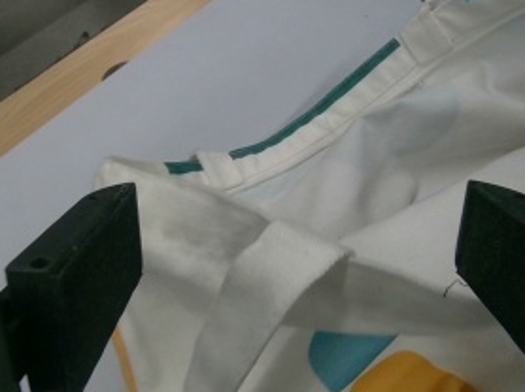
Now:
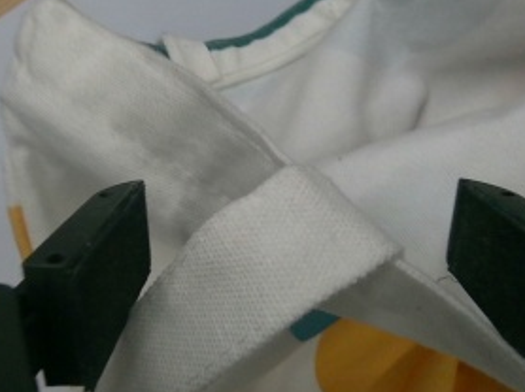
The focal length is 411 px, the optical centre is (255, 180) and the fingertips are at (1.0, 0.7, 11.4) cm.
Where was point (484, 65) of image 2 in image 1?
[456, 160]
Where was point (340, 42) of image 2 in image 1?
[342, 157]
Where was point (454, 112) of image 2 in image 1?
[440, 187]
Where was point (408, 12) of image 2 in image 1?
[391, 129]
